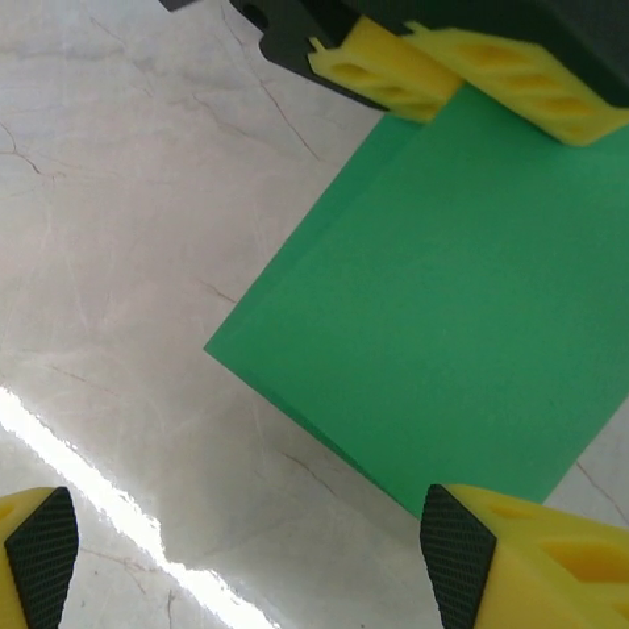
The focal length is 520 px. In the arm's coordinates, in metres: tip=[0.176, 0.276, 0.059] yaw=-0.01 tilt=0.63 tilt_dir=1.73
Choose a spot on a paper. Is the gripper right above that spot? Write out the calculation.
Paper: at (471, 290)
Where the gripper would land: (270, 473)
Gap right in the image ≈ 0.047 m
Gap up in the image ≈ 0.042 m
Image right, in the arm's axes = (cos(yaw), sin(yaw)) = (cos(-0.01), sin(-0.01)) = (1.000, -0.010)
Image up, in the arm's axes = (-sin(yaw), cos(yaw)) = (0.010, 1.000)
Move = gap right × image right + gap up × image up = 0.047 × (1.000, -0.010) + 0.042 × (0.010, 1.000) = (0.047, 0.042) m
New position = tip + move = (0.176, 0.276) + (0.047, 0.042) = (0.223, 0.318) m
Distance to move = √(0.047² + 0.042²) = 0.063 m
Lined up (within 0.02 m)? 0.063 ≥ 0.02, so no
